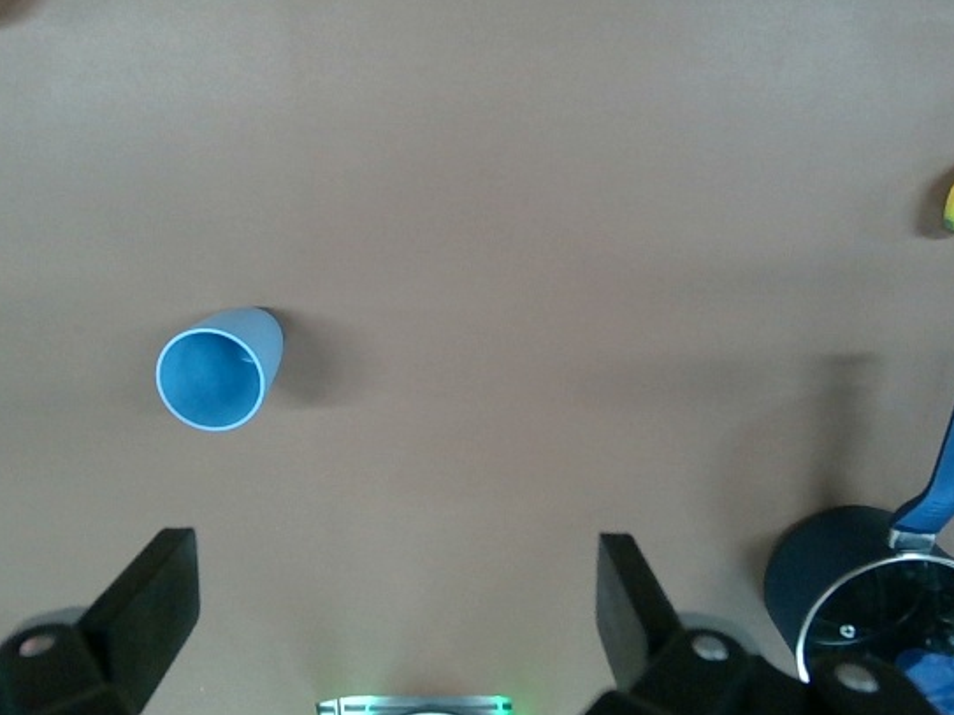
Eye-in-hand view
Q: Figure out the distance from the fingertips to the blue cup at pixel [216, 369]. Report lengths in centimetres. Reply in plain English.
A: Distance from the fingertips to the blue cup at pixel [216, 369]: 42.8 cm.
